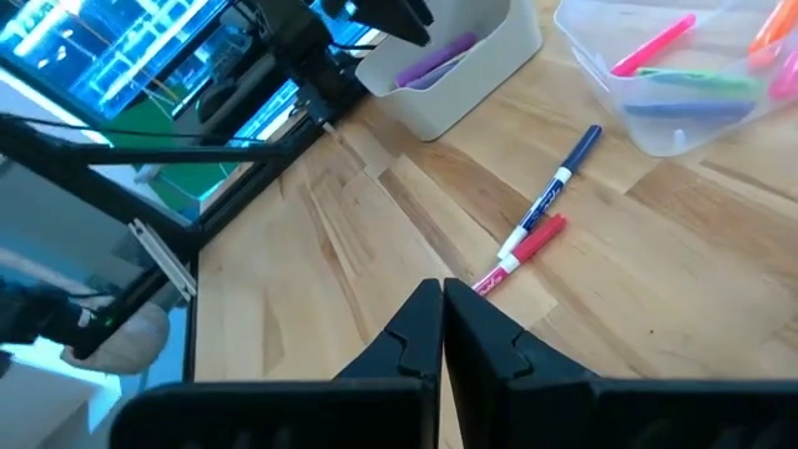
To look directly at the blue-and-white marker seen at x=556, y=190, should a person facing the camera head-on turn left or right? left
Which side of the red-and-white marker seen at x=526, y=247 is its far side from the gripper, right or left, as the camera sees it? right
